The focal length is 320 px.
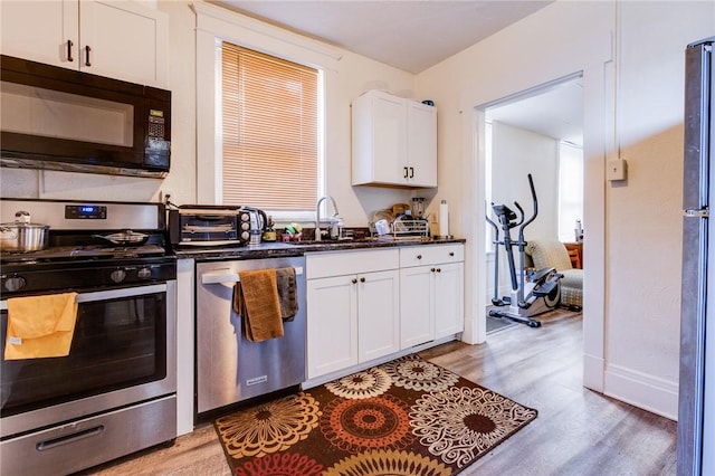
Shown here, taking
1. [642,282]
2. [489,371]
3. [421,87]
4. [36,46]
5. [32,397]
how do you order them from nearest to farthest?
[32,397] → [36,46] → [642,282] → [489,371] → [421,87]

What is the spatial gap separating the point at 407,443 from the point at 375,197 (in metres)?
2.15

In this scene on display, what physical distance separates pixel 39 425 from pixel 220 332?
0.75m

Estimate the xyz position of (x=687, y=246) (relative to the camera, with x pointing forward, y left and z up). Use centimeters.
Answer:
(113, -117, -3)

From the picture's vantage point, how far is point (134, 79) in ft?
5.83

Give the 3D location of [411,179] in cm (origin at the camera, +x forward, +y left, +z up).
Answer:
(302, -51, 56)

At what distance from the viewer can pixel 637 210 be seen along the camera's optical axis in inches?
75.9

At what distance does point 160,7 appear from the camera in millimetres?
2141

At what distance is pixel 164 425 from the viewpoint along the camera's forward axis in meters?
1.58

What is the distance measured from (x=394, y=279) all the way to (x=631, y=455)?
1563mm

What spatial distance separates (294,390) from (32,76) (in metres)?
2.16

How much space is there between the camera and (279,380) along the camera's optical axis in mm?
1959

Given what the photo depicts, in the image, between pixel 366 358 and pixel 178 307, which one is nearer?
pixel 178 307

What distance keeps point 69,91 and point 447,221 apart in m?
2.77

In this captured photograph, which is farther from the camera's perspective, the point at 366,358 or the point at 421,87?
the point at 421,87

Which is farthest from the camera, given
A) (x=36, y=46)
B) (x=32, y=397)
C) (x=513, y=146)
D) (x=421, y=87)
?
(x=513, y=146)

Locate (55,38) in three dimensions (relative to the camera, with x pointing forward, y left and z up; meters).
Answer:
(1.59, 1.51, 1.00)

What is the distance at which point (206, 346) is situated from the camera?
171cm

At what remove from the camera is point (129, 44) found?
1.76 metres

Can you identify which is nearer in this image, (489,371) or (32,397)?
(32,397)

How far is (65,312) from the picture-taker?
51.2 inches

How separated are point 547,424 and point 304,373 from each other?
143cm

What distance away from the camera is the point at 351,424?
1754mm
